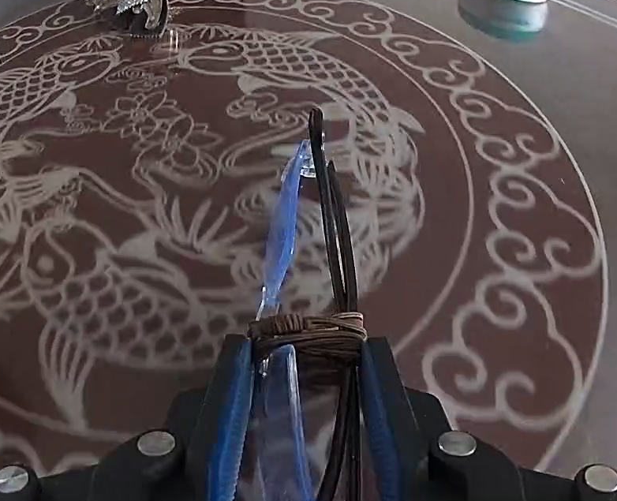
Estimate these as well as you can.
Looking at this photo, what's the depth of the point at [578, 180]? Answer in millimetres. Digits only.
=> 192
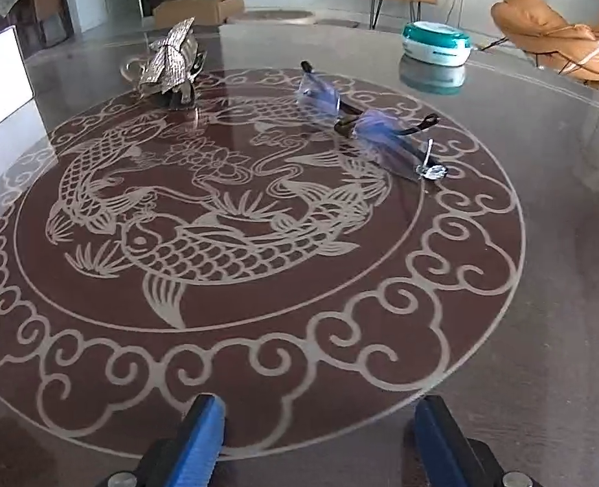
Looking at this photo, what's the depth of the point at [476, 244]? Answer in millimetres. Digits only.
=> 184
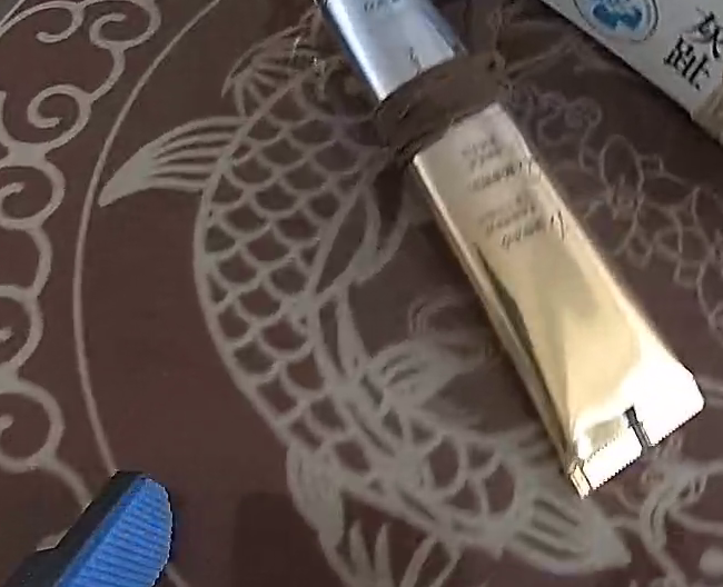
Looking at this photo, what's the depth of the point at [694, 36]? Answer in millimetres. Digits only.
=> 140
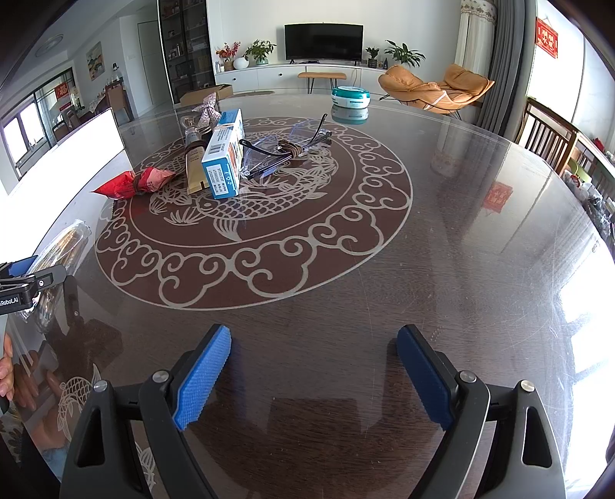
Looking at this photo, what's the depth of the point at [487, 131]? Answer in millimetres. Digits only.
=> 399
